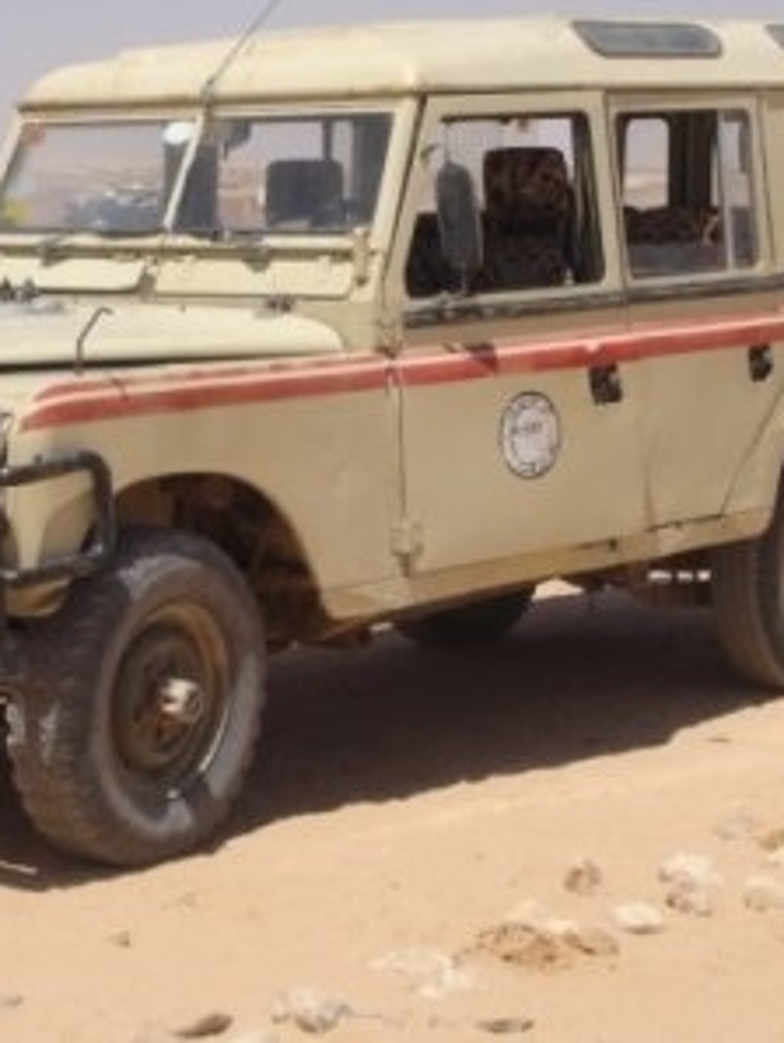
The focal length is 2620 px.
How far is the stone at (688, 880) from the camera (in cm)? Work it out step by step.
Endpoints: (688, 852), (688, 914)
Real span: about 16.0 cm
Span in the image = 914 - 852 = 62 px
Distance from the camera = focal length * real span / span in the image = 2620 * 16.0 / 62 = 676.1 cm
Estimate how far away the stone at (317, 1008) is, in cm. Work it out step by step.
Endpoints: (277, 1000), (345, 1023)
Real span: about 15.7 cm
Span in the image = sqrt((345 - 277)^2 + (1023 - 1000)^2) = 72 px
Distance from the camera = focal length * real span / span in the image = 2620 * 15.7 / 72 = 571.3 cm
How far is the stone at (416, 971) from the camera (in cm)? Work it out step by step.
Endpoints: (373, 969), (474, 979)
Real span: about 23.6 cm
Span in the image = sqrt((474 - 373)^2 + (979 - 969)^2) = 101 px
Distance from the camera = focal length * real span / span in the image = 2620 * 23.6 / 101 = 612.2 cm
